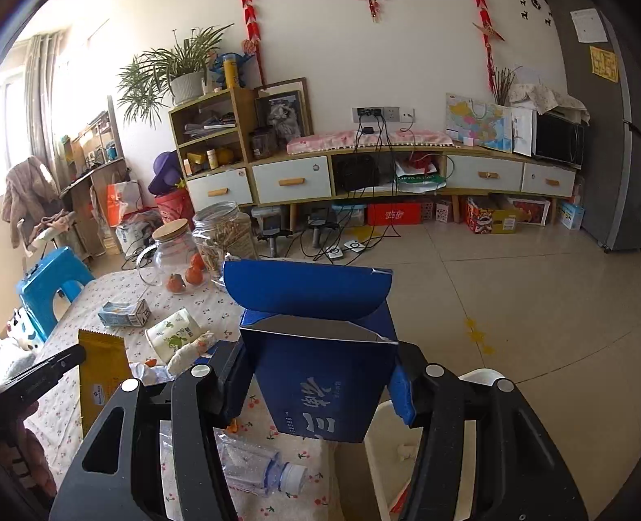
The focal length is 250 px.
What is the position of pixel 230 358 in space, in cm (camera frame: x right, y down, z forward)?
(-3.3, 3.7, 8.5)

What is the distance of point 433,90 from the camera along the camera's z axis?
3.399 feet

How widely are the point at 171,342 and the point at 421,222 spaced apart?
1239 millimetres

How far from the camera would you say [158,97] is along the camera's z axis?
0.966 metres

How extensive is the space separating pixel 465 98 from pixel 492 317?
1.158m

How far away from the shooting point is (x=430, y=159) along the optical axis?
1078 millimetres

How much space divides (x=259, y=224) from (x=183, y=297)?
0.914 metres

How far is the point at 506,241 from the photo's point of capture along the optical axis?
996mm

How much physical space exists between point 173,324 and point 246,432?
19.0 centimetres

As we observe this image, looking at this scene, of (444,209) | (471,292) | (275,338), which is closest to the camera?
(275,338)

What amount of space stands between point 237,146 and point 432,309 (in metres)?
1.265

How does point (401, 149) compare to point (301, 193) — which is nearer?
point (401, 149)

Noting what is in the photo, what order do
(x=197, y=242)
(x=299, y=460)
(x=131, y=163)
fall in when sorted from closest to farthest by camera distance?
(x=299, y=460) → (x=197, y=242) → (x=131, y=163)

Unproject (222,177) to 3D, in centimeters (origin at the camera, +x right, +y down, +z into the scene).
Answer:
(-49.4, -41.8, 115.0)

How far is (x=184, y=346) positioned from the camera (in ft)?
0.961

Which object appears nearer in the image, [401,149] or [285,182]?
[401,149]

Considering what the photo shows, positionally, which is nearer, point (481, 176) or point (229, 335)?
point (229, 335)

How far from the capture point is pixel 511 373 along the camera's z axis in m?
0.484

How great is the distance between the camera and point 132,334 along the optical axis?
368mm

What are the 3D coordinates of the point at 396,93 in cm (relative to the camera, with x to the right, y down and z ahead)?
(40.8, -89.2, 108.9)

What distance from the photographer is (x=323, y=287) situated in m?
0.088

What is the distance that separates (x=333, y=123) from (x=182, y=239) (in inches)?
43.69

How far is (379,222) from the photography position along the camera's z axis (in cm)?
125.2
